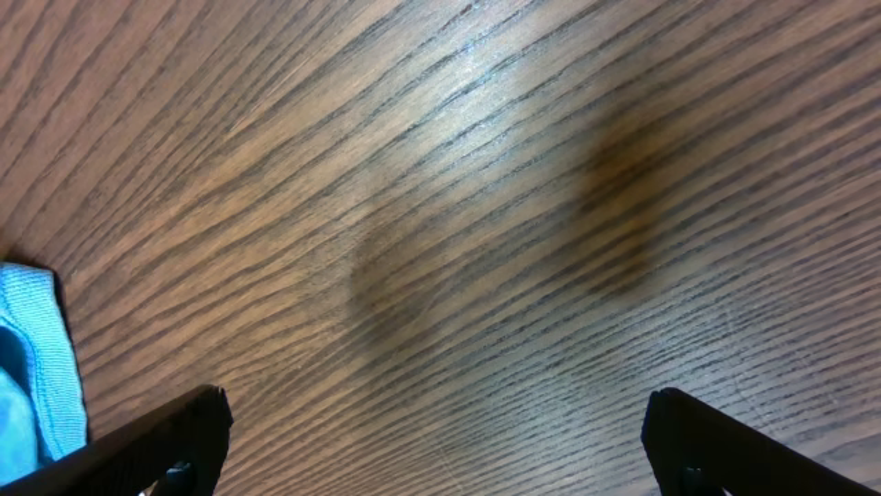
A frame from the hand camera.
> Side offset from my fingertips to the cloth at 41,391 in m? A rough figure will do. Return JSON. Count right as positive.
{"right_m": -0.17}
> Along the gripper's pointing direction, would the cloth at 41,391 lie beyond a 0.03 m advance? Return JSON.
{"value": true}
